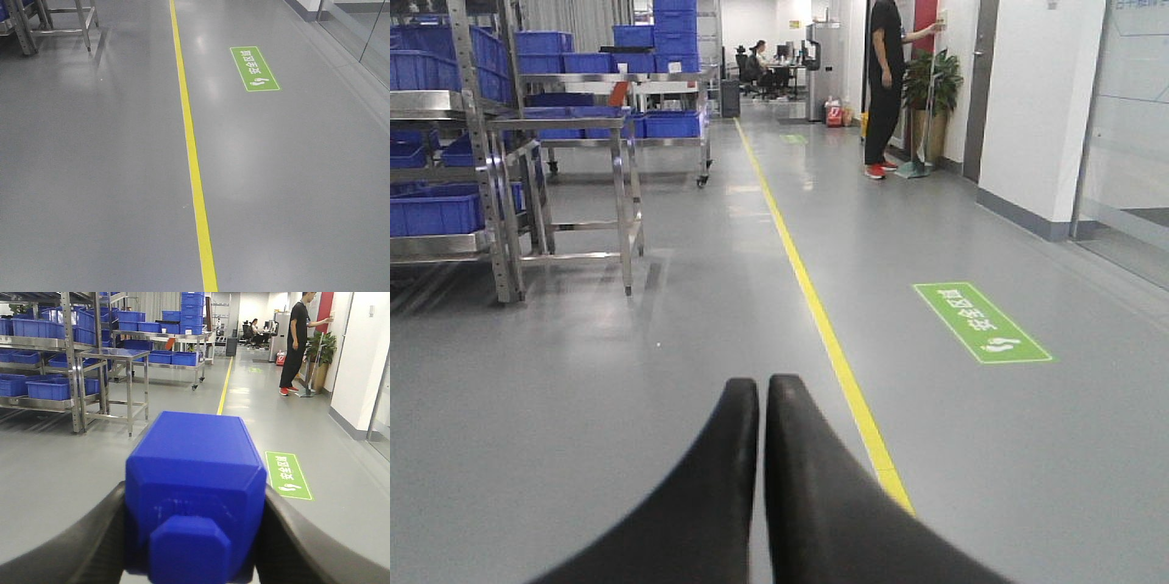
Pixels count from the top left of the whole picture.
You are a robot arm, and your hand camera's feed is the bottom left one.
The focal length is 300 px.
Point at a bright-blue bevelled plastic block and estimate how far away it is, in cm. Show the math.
Position in the image: (193, 465)
Edge pixels: (124, 496), (264, 500)
Apparent size = √((264 - 124)² + (500 - 496)²) = 140 px
Physical size ≈ 4.4 cm
Depth = focal length × physical size / apparent size = 300 × 4.4 / 140 = 9.4 cm
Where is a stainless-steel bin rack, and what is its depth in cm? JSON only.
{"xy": [70, 364], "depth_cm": 265.9}
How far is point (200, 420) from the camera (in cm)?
13.7
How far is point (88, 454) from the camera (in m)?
2.504
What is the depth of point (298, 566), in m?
0.074
